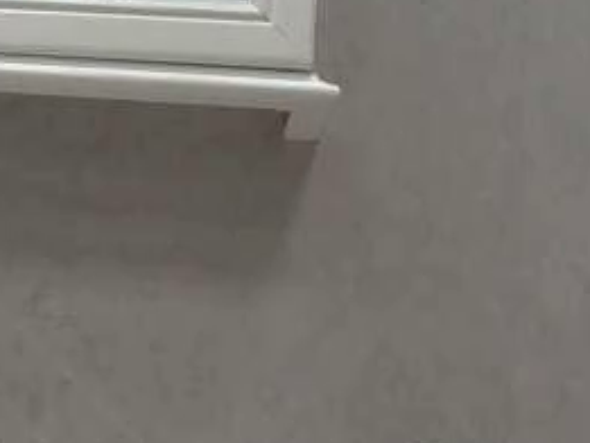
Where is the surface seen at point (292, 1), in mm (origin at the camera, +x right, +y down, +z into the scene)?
(-4, -156, 643)

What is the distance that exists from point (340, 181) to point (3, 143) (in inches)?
11.17

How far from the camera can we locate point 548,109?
766mm

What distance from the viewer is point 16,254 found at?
71.1cm

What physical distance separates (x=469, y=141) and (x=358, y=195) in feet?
0.332

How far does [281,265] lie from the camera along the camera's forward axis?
28.68 inches

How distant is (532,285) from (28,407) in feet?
1.380

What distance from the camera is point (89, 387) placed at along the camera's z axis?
700 millimetres

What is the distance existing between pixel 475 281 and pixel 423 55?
7.56 inches

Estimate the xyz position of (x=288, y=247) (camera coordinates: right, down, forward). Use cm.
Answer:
(-0.8, 2.2, 73.1)

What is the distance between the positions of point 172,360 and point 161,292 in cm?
5.6

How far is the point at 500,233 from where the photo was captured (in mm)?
748

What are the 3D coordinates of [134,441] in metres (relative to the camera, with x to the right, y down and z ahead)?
(-0.130, 0.180, 0.698)

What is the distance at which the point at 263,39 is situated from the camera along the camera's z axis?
2.088 feet

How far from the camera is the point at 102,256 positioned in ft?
2.351

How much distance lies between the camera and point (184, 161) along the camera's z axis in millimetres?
734

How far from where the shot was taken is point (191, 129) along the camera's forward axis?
2.421 ft

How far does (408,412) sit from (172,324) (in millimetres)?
201
